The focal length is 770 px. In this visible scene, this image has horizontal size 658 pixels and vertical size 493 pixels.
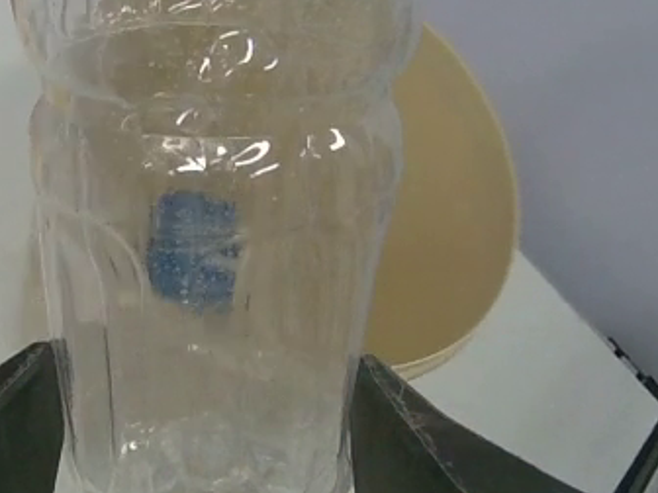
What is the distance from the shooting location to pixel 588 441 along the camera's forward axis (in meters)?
0.673

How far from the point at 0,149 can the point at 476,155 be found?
344mm

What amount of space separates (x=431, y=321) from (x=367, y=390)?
0.274 m

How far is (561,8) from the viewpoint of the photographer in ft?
2.105

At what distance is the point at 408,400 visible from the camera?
0.116 m

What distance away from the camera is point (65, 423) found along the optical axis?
0.144m

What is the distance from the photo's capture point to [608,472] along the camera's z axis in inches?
26.29

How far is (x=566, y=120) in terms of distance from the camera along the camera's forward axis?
692 mm

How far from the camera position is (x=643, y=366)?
0.786m

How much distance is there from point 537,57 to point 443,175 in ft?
0.924

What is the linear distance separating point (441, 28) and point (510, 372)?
1.015 ft

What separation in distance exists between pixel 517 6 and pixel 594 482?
39.6 centimetres

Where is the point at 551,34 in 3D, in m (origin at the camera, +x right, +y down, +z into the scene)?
(0.178, -0.172, 0.658)

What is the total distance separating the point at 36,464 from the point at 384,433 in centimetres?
5.7

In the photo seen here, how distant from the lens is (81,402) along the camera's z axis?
0.144 m

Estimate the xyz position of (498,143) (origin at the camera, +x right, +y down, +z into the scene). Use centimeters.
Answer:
(8.6, -5.3, 41.4)

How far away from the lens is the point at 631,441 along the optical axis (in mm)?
695

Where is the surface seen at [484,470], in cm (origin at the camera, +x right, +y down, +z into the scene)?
(1.8, 2.6, 9.0)
